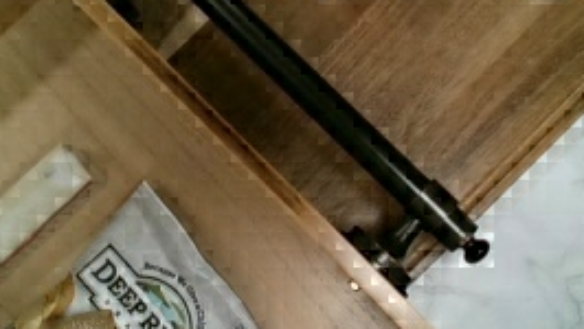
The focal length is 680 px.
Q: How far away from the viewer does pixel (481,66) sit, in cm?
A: 45.0 cm or so.
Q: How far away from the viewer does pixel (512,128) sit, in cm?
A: 44.5 cm or so.
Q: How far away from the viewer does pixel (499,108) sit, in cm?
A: 44.7 cm or so.
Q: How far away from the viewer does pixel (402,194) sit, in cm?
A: 37.6 cm or so.
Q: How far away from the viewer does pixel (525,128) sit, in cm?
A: 44.4 cm or so.
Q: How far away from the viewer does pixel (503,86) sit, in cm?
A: 44.8 cm or so.
